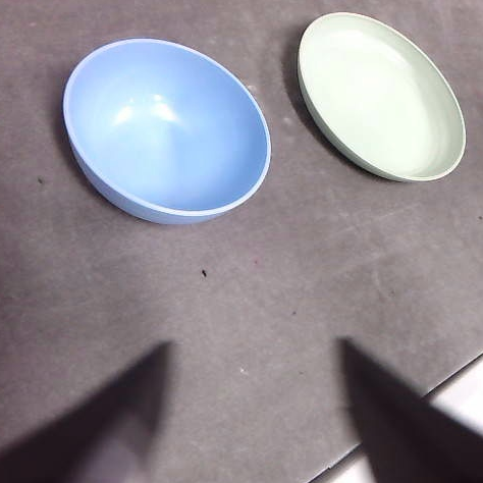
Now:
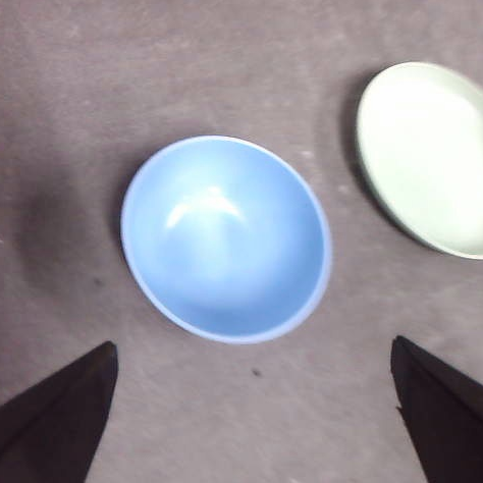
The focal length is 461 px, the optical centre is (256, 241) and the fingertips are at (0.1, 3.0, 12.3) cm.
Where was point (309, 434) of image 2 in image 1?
[258, 329]
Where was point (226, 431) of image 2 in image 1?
[174, 322]
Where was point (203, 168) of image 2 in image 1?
[147, 73]
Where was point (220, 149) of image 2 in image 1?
[163, 53]
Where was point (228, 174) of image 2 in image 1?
[172, 82]
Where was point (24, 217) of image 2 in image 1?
out of view
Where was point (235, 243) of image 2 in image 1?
[180, 146]
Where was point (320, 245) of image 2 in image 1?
[263, 144]
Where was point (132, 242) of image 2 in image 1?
[74, 124]
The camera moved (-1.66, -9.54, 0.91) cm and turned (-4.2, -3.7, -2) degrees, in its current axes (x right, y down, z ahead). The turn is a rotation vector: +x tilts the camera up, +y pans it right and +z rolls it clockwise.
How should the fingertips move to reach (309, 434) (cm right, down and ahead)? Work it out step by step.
In image 1: (258, 329)
Lens distortion: small
Without the rotation = (258, 329) rotated by (4.2, 3.7, 2) degrees = (285, 295)
Disparity in y = 295 - 434 = -139 px
Pixels from centre = 295 - 241 = 54 px
Depth = (focal length * move down - pixels from centre * move ahead) / disparity = (461 * (-9.54) - 54 * 0.91) / (-139) = (-4397.94 - 49.14) / (-139) = -4447.08 / (-139) = 32.0 cm
Right of the camera = (x - centre x) * depth / focal length = (309 - 256) * 32.0 / 461 = 3.7 cm
Down from the camera = (y - centre y) * depth / focal length = (434 - 241) * 32.0 / 461 = 13.4 cm
From the fingertips = (right, down, depth) - fingertips = (3.7, 13.4, 32.0) - (0.1, 3.0, 12.3) = (3.6, 10.4, 19.7) cm
Between the fingers? no
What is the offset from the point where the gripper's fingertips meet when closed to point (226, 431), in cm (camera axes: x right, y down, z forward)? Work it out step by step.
In image 1: (174, 322)
Lens distortion: small
Without the rotation = (174, 322) rotated by (4.2, 3.7, 2) degrees = (203, 285)
Disparity in y = 285 - 431 = -146 px
Pixels from centre = 285 - 241 = 44 px
Depth = (focal length * move down - pixels from centre * move ahead) / disparity = (461 * (-9.54) - 44 * 0.91) / (-146) = (-4397.94 - 40.04) / (-146) = -4437.98 / (-146) = 30.4 cm
Right of the camera = (x - centre x) * depth / focal length = (226 - 256) * 30.4 / 461 = -2.0 cm
Down from the camera = (y - centre y) * depth / focal length = (431 - 241) * 30.4 / 461 = 12.5 cm
From the fingertips = (right, down, depth) - fingertips = (-2.0, 12.5, 30.4) - (0.1, 3.0, 12.3) = (-2.1, 9.5, 18.1) cm
Between the fingers? no
